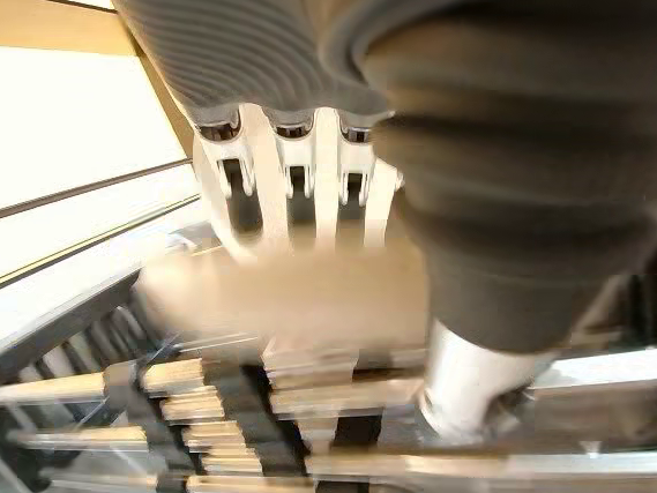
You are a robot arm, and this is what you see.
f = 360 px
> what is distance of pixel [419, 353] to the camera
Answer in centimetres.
~13.3 cm
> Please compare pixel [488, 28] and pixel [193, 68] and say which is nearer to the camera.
pixel [488, 28]
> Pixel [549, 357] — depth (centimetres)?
~7.6 cm
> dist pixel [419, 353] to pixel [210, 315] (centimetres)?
~7.7 cm
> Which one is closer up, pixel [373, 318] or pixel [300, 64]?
pixel [300, 64]
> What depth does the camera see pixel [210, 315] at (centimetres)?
~12.7 cm
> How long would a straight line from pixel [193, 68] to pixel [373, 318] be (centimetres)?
~8.2 cm
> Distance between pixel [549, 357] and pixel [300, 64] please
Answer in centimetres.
~7.8 cm
